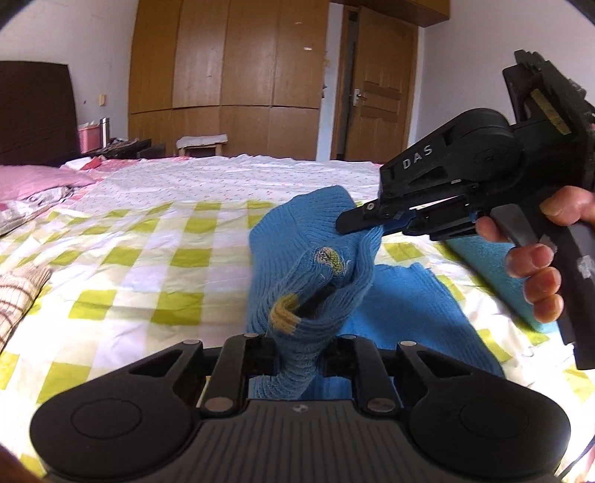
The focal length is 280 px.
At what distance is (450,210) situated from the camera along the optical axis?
17.1cm

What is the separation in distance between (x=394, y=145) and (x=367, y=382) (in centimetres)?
326.4

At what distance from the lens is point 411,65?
2.401 m

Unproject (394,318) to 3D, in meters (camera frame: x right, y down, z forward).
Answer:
(0.100, 0.064, 0.274)

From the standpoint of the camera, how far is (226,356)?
84 mm

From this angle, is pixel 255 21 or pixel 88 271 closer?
pixel 88 271

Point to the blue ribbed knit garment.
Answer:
(316,237)

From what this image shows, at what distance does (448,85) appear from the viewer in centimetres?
208.7

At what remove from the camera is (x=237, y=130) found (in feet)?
6.852

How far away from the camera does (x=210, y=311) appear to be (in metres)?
0.283

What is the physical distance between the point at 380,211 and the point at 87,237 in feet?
1.604

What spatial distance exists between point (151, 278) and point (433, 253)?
446 millimetres

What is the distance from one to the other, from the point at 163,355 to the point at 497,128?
165mm

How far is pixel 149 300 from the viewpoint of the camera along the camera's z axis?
28.2 centimetres

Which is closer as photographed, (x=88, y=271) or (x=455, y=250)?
(x=88, y=271)

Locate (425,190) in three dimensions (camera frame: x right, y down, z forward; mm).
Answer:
(74, -40, 148)

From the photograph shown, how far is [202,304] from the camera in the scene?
0.961ft

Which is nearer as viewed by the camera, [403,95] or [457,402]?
[457,402]
